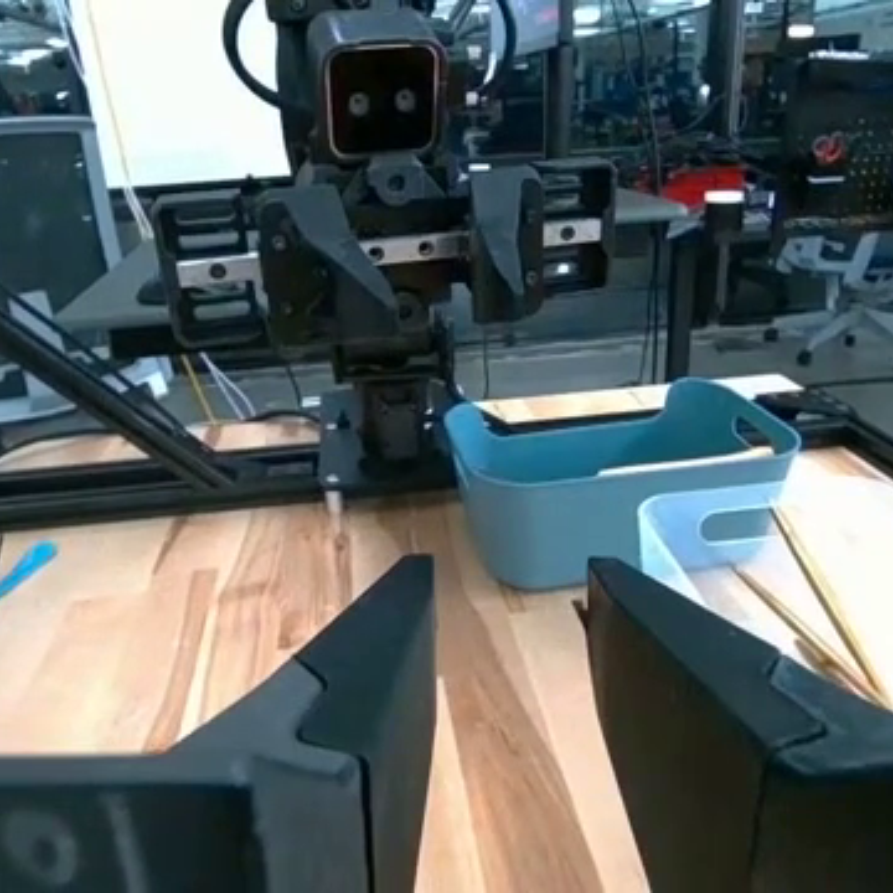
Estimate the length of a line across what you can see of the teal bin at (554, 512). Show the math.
Actual size ≈ 18.9 cm
Edge pixels: (466, 501), (789, 464)
Size in pixels = sqrt((789 - 466)^2 + (501 - 464)^2) = 325 px
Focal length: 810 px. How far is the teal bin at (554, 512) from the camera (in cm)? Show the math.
Depth = focal length * actual size / size in pixels = 810 * 18.9 / 325 = 47.1 cm
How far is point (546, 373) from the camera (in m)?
3.325
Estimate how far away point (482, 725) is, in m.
0.387
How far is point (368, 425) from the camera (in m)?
0.620
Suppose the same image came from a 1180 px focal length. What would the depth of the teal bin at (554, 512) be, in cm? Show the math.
Depth = focal length * actual size / size in pixels = 1180 * 18.9 / 325 = 68.6 cm
